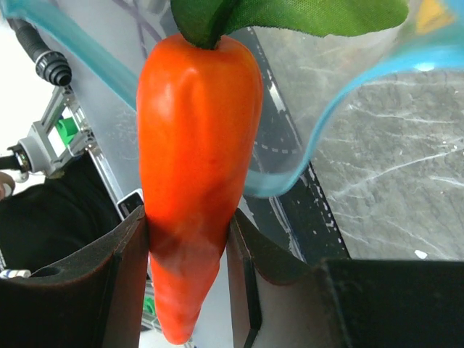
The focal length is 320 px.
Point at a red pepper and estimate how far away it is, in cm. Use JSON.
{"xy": [199, 94], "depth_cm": 8.9}
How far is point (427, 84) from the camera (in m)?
0.245
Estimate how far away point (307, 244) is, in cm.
39.3
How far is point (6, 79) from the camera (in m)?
2.280
